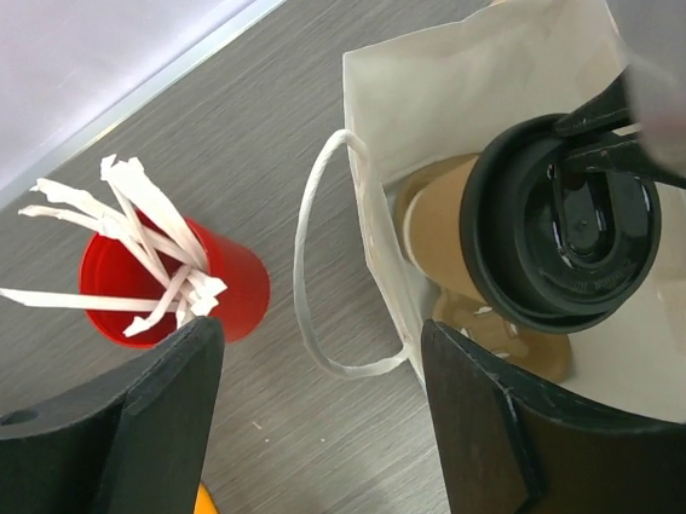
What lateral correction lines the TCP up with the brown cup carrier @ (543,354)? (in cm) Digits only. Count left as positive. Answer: -20.0
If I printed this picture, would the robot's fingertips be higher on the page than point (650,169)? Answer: no
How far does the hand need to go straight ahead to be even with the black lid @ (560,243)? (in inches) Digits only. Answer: 1.5
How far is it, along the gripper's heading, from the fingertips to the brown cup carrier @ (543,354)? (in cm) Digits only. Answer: 13.4
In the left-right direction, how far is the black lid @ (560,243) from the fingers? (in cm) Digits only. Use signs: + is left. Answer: -8.9
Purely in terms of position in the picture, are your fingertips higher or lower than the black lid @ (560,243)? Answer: lower
